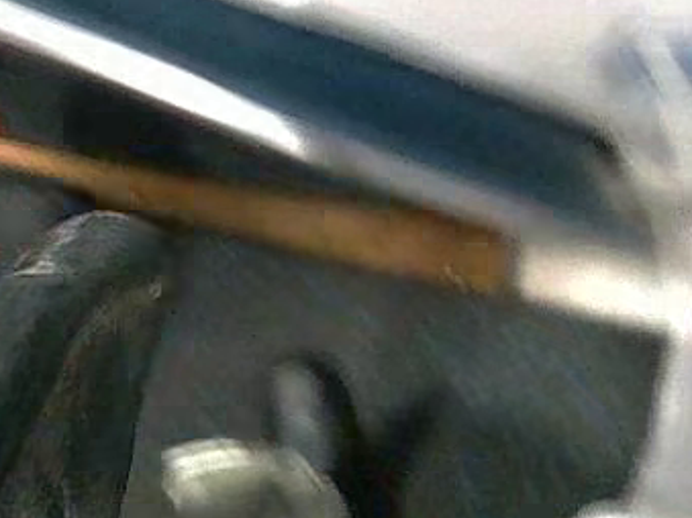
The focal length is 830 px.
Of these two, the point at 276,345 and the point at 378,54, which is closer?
the point at 378,54

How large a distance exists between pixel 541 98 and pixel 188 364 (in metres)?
0.523

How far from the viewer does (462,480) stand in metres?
0.653

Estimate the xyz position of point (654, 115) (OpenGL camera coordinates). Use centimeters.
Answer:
(6.9, 3.2, -18.4)

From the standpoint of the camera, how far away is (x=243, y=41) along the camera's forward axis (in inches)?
6.07

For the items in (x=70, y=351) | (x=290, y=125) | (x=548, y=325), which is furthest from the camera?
(x=548, y=325)

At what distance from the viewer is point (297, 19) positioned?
0.158 meters

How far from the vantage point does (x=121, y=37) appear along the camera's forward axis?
144mm

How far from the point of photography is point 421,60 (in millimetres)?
167

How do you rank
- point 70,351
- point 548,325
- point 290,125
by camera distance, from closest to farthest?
point 70,351 < point 290,125 < point 548,325

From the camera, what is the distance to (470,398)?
0.651 m

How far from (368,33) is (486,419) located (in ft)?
1.736

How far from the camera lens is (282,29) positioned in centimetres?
16.0

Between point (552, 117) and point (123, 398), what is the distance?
140mm

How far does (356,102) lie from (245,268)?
1.674 feet

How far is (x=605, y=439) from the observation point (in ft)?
2.134

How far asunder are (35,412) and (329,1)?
0.338 ft

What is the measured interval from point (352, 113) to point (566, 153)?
0.071 metres

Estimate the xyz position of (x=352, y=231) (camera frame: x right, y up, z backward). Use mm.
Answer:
(5, 23, -668)

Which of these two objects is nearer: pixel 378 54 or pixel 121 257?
pixel 121 257

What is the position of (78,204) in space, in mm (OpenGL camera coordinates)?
(-219, 45, -672)

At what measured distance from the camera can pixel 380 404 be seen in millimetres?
654

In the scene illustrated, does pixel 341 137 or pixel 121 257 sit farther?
pixel 341 137
